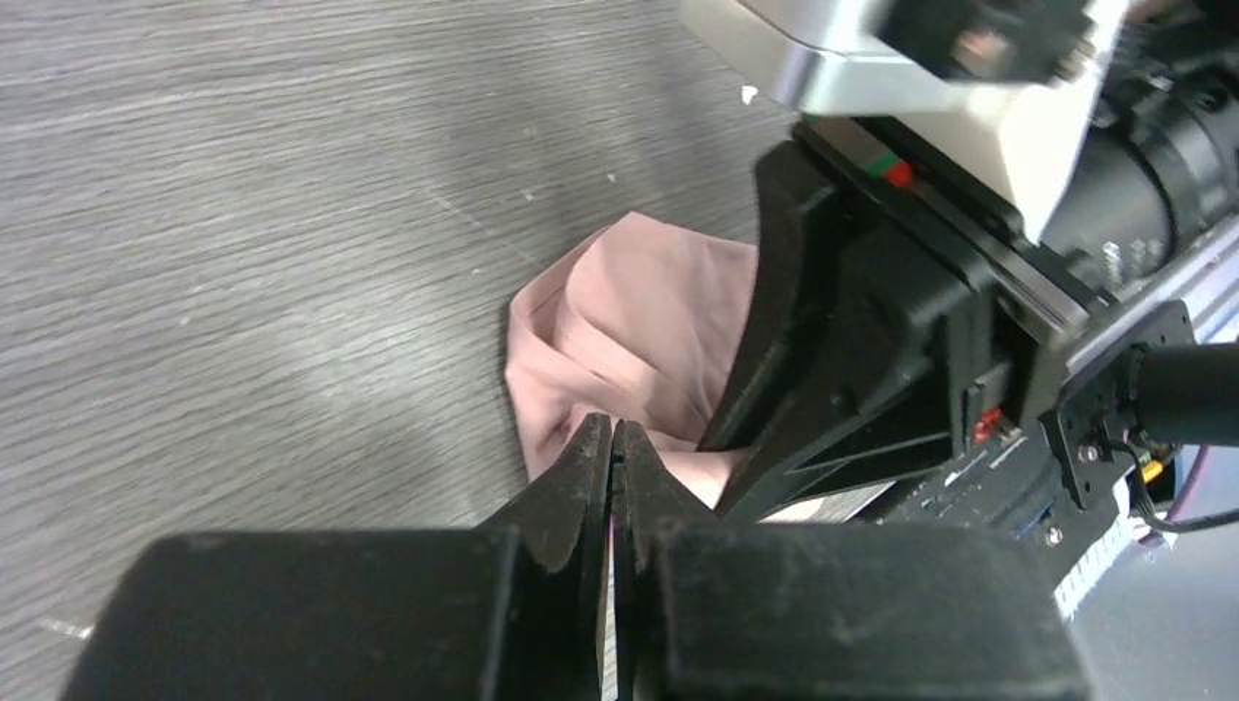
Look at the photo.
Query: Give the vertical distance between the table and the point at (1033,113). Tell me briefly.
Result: Relative to the table, the height of the point at (1033,113) is 0.145 m.
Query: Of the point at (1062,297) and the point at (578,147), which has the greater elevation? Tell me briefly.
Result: The one that's higher is the point at (1062,297).
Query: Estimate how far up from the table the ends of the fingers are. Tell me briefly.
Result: The fingertips are 0.066 m off the table.
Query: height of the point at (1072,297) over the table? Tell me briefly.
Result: The point at (1072,297) is 0.142 m above the table.
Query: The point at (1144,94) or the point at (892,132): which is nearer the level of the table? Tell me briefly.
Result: Of the point at (1144,94) and the point at (892,132), the point at (892,132) is lower.
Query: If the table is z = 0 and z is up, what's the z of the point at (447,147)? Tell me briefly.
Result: Measured up from the table, the point at (447,147) is at 0.000 m.
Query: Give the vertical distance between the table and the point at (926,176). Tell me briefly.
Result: Measured up from the table, the point at (926,176) is at 0.120 m.
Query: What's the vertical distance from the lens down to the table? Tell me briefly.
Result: The lens's height over the table is 0.199 m.
